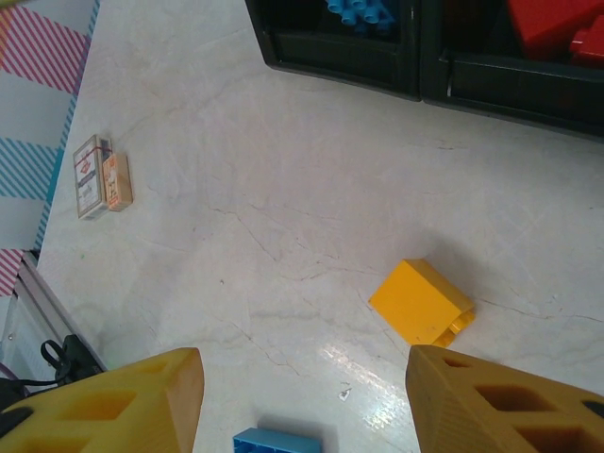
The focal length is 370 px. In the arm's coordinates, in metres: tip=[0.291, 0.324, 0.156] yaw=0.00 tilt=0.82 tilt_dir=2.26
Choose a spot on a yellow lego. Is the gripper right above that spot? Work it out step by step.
Yellow lego: pixel (420, 302)
Where the gripper would land: (430, 323)
Gap right in the image ≈ -0.004 m
Gap up in the image ≈ 0.010 m
Image right, in the arm's axes = (cos(yaw), sin(yaw)) = (cos(0.00), sin(0.00)) = (1.000, 0.000)
Image up, in the arm's axes = (-sin(yaw), cos(yaw)) = (0.000, 1.000)
Move = gap right × image right + gap up × image up = -0.004 × (1.000, 0.000) + 0.010 × (0.000, 1.000) = (-0.004, 0.010) m
New position = tip + move = (0.291, 0.324) + (-0.004, 0.010) = (0.287, 0.334) m
Distance to move = √((-0.004)² + 0.010²) = 0.011 m
Lined up (within 0.02 m)? 0.011 < 0.02, so yes
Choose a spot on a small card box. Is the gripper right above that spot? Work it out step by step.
Small card box: pixel (97, 176)
Where the gripper would land: (430, 323)
Gap right in the image ≈ -0.369 m
Gap up in the image ≈ 0.141 m
Image right, in the arm's axes = (cos(yaw), sin(yaw)) = (cos(0.00), sin(0.00)) = (1.000, 0.000)
Image up, in the arm's axes = (-sin(yaw), cos(yaw)) = (0.000, 1.000)
Move = gap right × image right + gap up × image up = -0.369 × (1.000, 0.000) + 0.141 × (0.000, 1.000) = (-0.369, 0.141) m
New position = tip + move = (0.291, 0.324) + (-0.369, 0.141) = (-0.078, 0.465) m
Distance to move = √((-0.369)² + 0.141²) = 0.395 m
Lined up (within 0.02 m)? 0.395 ≥ 0.02, so no
